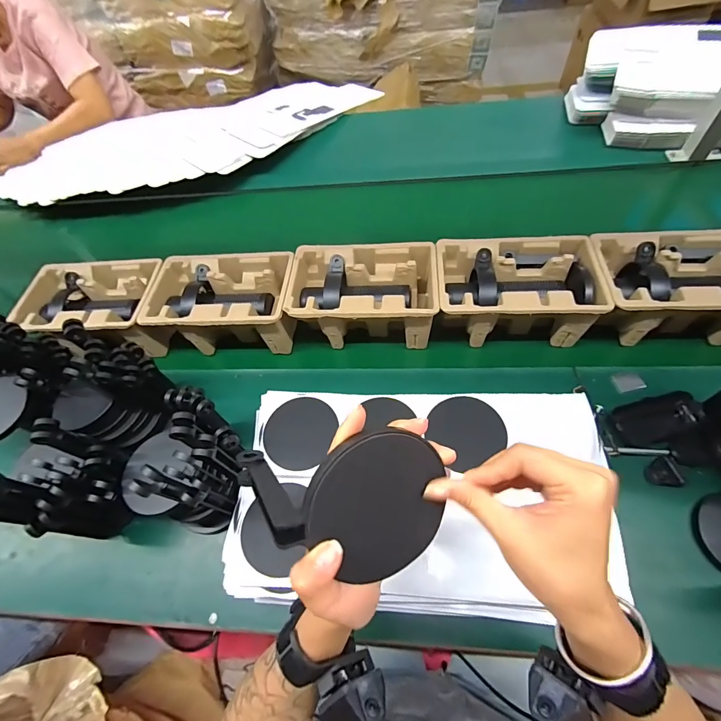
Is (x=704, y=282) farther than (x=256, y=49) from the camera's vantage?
No

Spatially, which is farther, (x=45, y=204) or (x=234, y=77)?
(x=234, y=77)

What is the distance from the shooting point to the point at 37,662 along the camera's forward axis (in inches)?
25.23

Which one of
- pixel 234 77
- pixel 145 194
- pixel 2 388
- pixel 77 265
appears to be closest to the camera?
pixel 2 388

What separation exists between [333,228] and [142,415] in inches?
26.20

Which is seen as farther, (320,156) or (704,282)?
(320,156)

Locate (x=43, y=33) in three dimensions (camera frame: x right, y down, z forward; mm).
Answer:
(-836, -863, 977)

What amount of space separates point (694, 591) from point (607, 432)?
0.585 ft

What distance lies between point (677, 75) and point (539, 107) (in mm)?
301

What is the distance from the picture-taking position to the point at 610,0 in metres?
1.69

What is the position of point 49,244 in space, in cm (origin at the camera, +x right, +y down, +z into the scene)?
(-88.2, -32.9, 105.1)

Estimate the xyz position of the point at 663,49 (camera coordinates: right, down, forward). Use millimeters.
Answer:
(637, -653, 778)

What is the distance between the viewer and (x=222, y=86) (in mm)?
1566

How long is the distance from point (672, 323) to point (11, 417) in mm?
952

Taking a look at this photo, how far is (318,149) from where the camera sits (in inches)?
37.56

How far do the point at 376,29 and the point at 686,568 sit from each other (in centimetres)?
201.2

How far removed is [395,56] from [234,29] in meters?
0.68

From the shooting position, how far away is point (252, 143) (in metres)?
0.90

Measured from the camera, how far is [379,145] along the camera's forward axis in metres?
0.98

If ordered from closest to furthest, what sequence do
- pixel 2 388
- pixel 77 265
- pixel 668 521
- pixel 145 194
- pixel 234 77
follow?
pixel 668 521 → pixel 2 388 → pixel 77 265 → pixel 145 194 → pixel 234 77

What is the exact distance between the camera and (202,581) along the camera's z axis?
0.46m

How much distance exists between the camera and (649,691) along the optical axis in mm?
240

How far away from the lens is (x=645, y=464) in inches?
18.45
